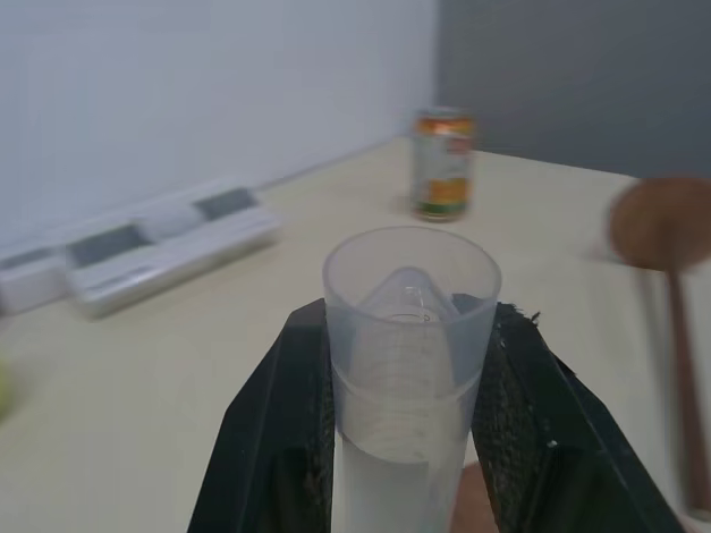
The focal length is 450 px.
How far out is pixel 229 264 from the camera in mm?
445

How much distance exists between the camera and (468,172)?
19.31 inches

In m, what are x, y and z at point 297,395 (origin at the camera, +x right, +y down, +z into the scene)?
(-0.008, 0.019, 0.066)

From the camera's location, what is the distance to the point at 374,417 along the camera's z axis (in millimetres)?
76

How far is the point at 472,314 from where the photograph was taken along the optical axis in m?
0.07

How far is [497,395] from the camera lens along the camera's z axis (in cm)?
7.2

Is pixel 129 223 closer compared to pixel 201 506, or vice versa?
pixel 201 506

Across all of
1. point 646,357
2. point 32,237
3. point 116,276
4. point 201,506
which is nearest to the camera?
point 201,506

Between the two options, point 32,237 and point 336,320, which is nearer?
point 336,320

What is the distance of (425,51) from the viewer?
86.0 centimetres

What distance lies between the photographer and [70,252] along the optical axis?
0.37m

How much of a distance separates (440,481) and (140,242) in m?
0.38

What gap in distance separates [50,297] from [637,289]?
1.651ft

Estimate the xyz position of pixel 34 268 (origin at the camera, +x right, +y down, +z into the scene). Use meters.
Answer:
(-0.281, 0.002, 0.391)

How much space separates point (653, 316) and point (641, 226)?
0.08 m

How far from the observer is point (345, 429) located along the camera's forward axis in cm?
8.2

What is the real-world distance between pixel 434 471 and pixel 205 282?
369mm

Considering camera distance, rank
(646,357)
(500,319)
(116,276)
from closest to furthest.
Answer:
(500,319) → (646,357) → (116,276)

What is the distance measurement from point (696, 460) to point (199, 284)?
0.38 metres

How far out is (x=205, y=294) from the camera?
400 millimetres

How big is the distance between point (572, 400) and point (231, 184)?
454 mm

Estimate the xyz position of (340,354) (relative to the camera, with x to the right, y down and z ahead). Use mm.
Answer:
(-2, 15, 74)

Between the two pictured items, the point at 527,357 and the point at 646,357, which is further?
the point at 646,357
